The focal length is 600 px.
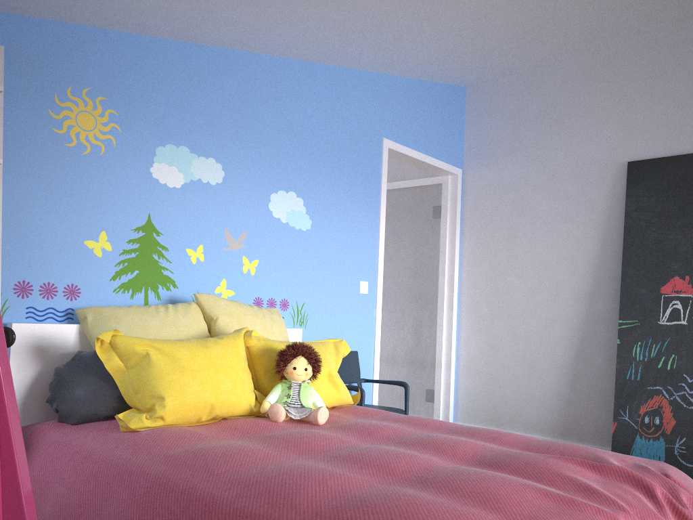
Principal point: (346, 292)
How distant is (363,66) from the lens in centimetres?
385

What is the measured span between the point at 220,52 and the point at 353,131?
42.2 inches

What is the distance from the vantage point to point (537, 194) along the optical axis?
448cm

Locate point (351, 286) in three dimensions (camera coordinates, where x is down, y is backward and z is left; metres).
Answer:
(-0.04, -3.89, -0.03)

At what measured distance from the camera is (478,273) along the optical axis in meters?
4.77

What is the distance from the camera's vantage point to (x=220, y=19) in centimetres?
269

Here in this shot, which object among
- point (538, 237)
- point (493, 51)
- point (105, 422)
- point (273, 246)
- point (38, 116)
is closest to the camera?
point (105, 422)

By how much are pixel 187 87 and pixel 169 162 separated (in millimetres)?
404

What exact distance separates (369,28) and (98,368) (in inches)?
83.3

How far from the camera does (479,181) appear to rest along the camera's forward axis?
190 inches

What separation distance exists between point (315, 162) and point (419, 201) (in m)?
1.61

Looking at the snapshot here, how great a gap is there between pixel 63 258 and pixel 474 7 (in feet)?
7.34

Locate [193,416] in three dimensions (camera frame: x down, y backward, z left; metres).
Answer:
(0.45, -2.19, 0.56)

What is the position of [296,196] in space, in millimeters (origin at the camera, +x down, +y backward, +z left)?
(-565, -3519, 296)

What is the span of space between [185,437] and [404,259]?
3367 millimetres

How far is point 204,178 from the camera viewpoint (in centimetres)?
304

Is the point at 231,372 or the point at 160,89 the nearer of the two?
the point at 231,372

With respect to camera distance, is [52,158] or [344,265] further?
[344,265]

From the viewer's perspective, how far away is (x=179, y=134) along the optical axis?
2.93m

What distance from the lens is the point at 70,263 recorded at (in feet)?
8.34

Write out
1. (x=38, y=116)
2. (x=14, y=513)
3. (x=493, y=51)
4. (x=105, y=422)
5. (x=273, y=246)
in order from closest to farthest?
(x=14, y=513)
(x=105, y=422)
(x=38, y=116)
(x=273, y=246)
(x=493, y=51)

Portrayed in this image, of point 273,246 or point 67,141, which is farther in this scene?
point 273,246

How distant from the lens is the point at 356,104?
3916 mm
